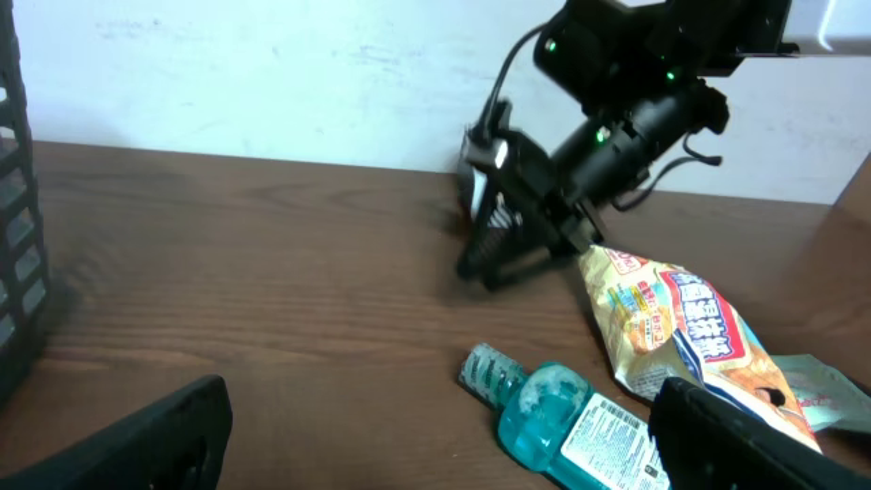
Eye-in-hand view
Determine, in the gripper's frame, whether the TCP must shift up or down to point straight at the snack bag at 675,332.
It's down in the gripper's frame.
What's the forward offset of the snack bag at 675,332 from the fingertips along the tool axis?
Looks like 0.193 metres.
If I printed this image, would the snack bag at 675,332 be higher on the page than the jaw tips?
Yes.
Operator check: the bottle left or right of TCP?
That's right.
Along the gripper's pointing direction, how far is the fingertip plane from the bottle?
0.112 metres forward.
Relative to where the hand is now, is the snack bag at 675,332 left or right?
Right!
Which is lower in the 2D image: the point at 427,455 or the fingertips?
The point at 427,455 is lower in the 2D image.
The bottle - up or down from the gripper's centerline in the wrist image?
Down, toward the bottle.
